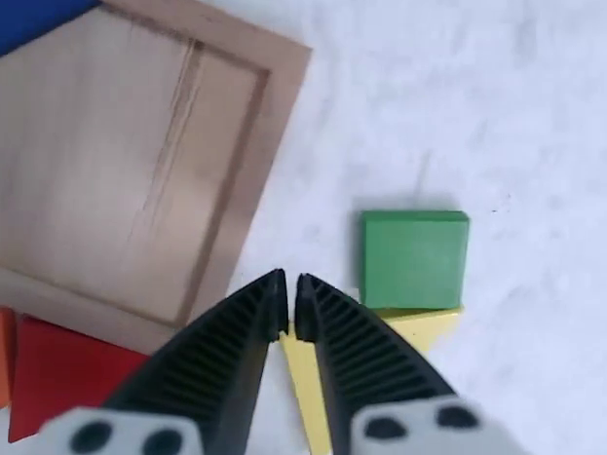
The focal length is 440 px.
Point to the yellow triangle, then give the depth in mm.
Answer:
(431, 324), 161 mm

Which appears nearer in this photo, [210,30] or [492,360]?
[210,30]

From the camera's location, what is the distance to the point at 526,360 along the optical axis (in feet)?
0.57

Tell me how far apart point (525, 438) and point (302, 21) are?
0.19m

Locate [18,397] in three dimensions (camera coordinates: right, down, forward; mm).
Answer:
(-114, 68, 179)

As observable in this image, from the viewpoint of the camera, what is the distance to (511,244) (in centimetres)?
15.6

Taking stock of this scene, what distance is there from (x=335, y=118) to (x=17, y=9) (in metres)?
0.11

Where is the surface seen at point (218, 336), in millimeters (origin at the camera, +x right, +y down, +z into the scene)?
(-20, 26, 104)

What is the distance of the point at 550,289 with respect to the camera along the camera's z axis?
161 millimetres

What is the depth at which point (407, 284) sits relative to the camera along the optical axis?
0.512 ft

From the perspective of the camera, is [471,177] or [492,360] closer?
[471,177]

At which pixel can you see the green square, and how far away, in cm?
[413, 258], 15.3 cm

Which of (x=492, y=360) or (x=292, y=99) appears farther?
(x=492, y=360)

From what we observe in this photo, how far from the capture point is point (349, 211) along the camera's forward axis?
0.513ft

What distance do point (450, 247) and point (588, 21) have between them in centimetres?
8.1

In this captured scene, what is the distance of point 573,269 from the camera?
0.16 meters

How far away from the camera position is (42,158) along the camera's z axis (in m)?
0.16

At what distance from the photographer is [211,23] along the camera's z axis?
13.8 cm

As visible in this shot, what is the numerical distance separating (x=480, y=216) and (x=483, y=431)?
0.09 m
